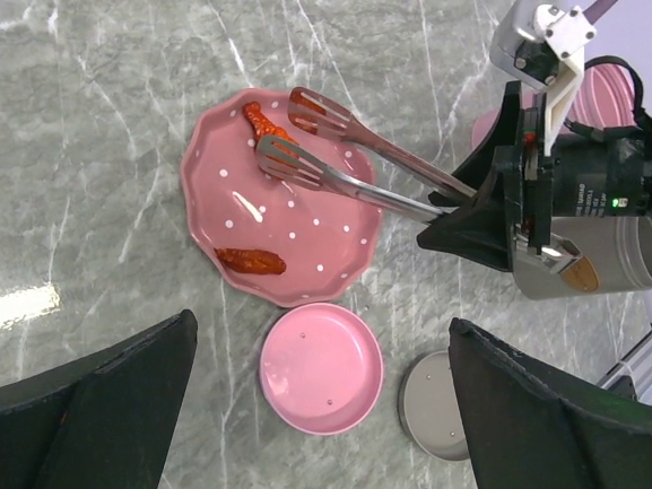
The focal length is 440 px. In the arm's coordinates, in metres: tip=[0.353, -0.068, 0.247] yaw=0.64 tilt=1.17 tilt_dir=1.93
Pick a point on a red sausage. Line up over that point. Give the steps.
Red sausage: pixel (261, 119)
Where the gripper would land: (171, 346)
Gap right in the image ~ 0.052 m
Gap up in the image ~ 0.197 m
Image right, in the arm's axes = (cos(yaw), sin(yaw)) = (cos(0.64), sin(0.64)) = (0.802, 0.597)
Image up, in the arm's axes = (-sin(yaw), cos(yaw)) = (-0.597, 0.802)
Move = gap right * image right + gap up * image up = 0.052 * (0.802, 0.597) + 0.197 * (-0.597, 0.802) = (-0.076, 0.189) m
New position = tip + move = (0.353, -0.068) + (-0.076, 0.189) = (0.277, 0.121) m
Distance to move = sqrt((-0.076)**2 + 0.189**2) = 0.204 m
Lined up already (within 0.02 m)? 0.204 >= 0.02, so no
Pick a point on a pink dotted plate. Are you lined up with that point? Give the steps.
Pink dotted plate: pixel (318, 243)
Where the gripper would land: (171, 346)
Gap right in the image ~ 0.122 m
Gap up in the image ~ 0.100 m
Image right, in the arm's axes = (cos(yaw), sin(yaw)) = (cos(0.64), sin(0.64)) = (0.802, 0.597)
Image up, in the arm's axes = (-sin(yaw), cos(yaw)) = (-0.597, 0.802)
Move = gap right * image right + gap up * image up = 0.122 * (0.802, 0.597) + 0.100 * (-0.597, 0.802) = (0.038, 0.153) m
New position = tip + move = (0.353, -0.068) + (0.038, 0.153) = (0.391, 0.085) m
Distance to move = sqrt(0.038**2 + 0.153**2) = 0.158 m
Lined up (within 0.02 m)? 0.158 >= 0.02, so no
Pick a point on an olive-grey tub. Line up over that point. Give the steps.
Olive-grey tub: pixel (611, 254)
Where the gripper would land: (171, 346)
Gap right in the image ~ 0.423 m
Gap up in the image ~ 0.108 m
Image right, in the arm's axes = (cos(yaw), sin(yaw)) = (cos(0.64), sin(0.64)) = (0.802, 0.597)
Image up, in the arm's axes = (-sin(yaw), cos(yaw)) = (-0.597, 0.802)
Move = gap right * image right + gap up * image up = 0.423 * (0.802, 0.597) + 0.108 * (-0.597, 0.802) = (0.275, 0.339) m
New position = tip + move = (0.353, -0.068) + (0.275, 0.339) = (0.628, 0.271) m
Distance to move = sqrt(0.275**2 + 0.339**2) = 0.437 m
Lined up already (within 0.02 m)? 0.437 >= 0.02, so no
